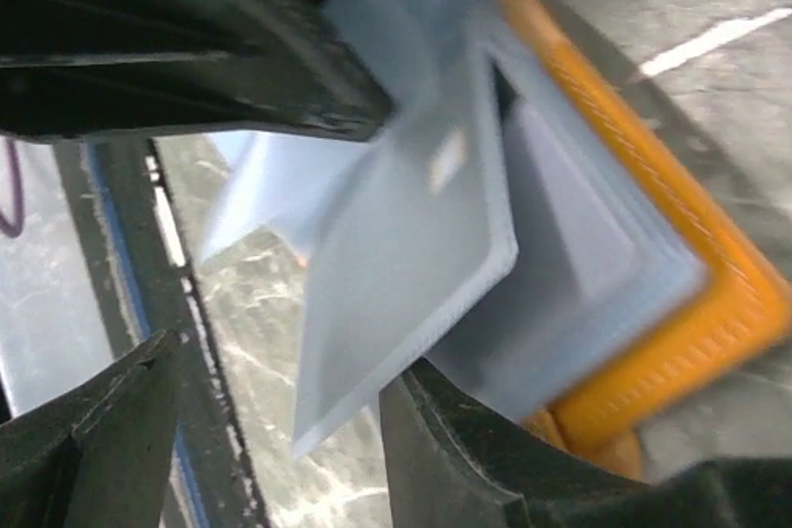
### What is the current distance between the fingertips and the orange cover at column 742, row 313 in centimeters?
~8.7cm

